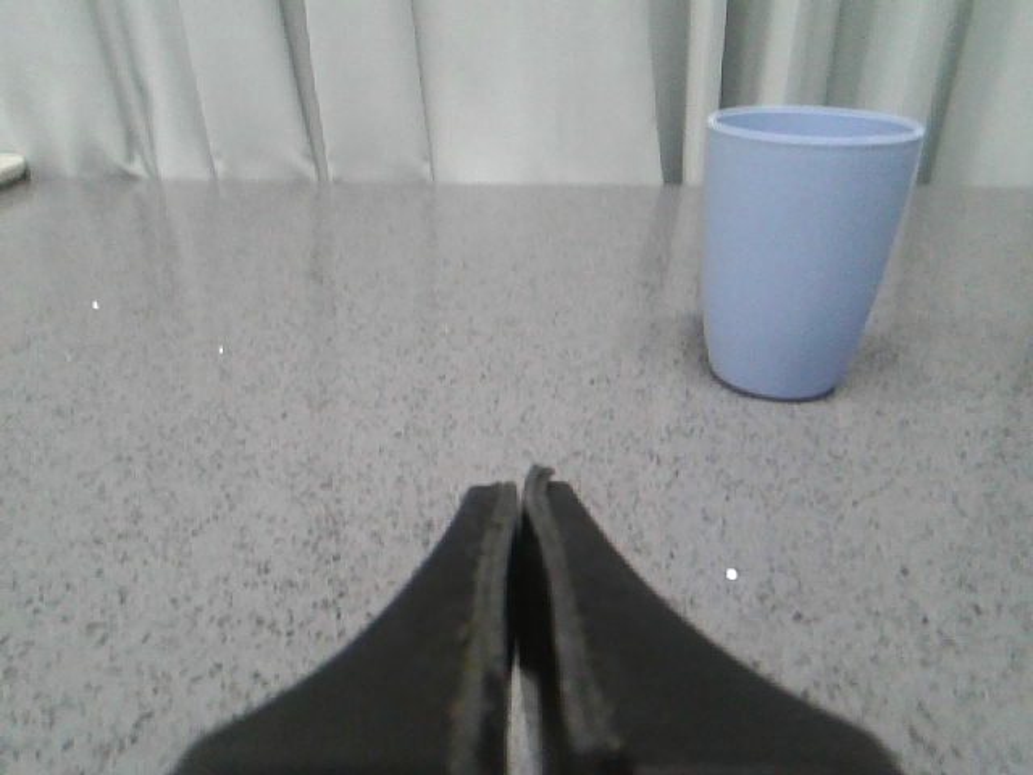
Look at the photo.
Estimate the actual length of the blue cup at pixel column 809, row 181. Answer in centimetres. About 12.2 centimetres
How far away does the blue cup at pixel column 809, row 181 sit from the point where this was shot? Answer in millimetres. About 275 millimetres
